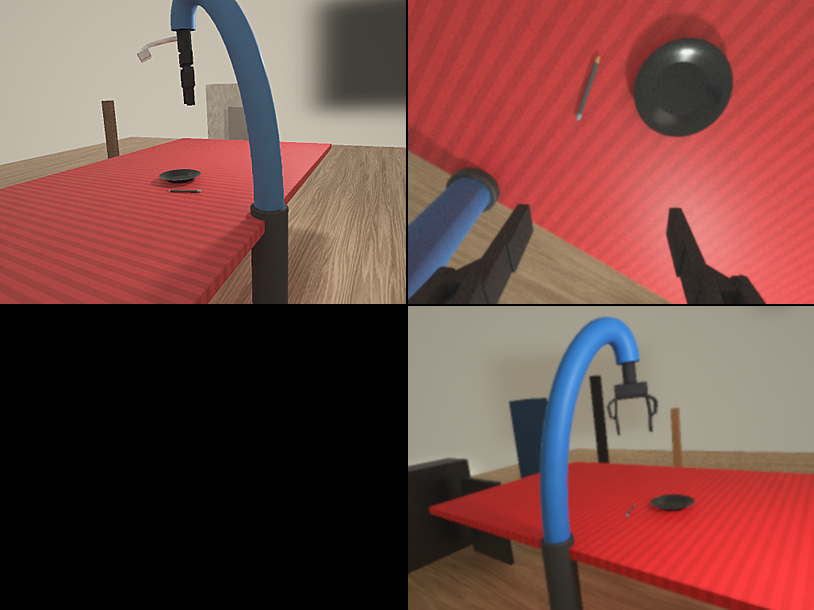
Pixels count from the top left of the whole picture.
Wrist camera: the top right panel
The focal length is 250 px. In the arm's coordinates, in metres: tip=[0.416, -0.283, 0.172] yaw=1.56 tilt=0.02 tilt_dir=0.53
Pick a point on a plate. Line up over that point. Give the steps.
Plate: pixel (683, 87)
Where the gripper would land: (608, 110)
Error right in the picture ≈ 0.116 m
Error up in the picture ≈ 0.039 m
Picture right, in the arm's axes = (cos(yaw), sin(yaw)) = (cos(1.56), sin(1.56)) = (0.011, 1.000)
Picture up, in the arm's axes = (-sin(yaw), cos(yaw)) = (-1.000, 0.011)
Move = error right × picture right + error up × picture up = 0.116 × (0.011, 1.000) + 0.039 × (-1.000, 0.011) = (-0.038, 0.116) m
Goal = tip + move = (0.416, -0.283) + (-0.038, 0.116) = (0.378, -0.167) m
Length of the move = √((-0.038)² + 0.116²) = 0.122 m
Already lined up (within 0.02 m)? 0.122 ≥ 0.02, so no
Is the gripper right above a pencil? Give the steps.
Pencil: pixel (587, 88)
Where the gripper would land: (608, 110)
Error right in the picture ≈ -0.030 m
Error up in the picture ≈ 0.037 m
Picture right, in the arm's axes = (cos(yaw), sin(yaw)) = (cos(1.56), sin(1.56)) = (0.011, 1.000)
Picture up, in the arm's axes = (-sin(yaw), cos(yaw)) = (-1.000, 0.011)
Move = error right × picture right + error up × picture up = -0.030 × (0.011, 1.000) + 0.037 × (-1.000, 0.011) = (-0.037, -0.030) m
Goal = tip + move = (0.416, -0.283) + (-0.037, -0.030) = (0.379, -0.313) m
Length of the move = √((-0.037)² + (-0.030)²) = 0.048 m
Lined up (within 0.02 m)? 0.048 ≥ 0.02, so no
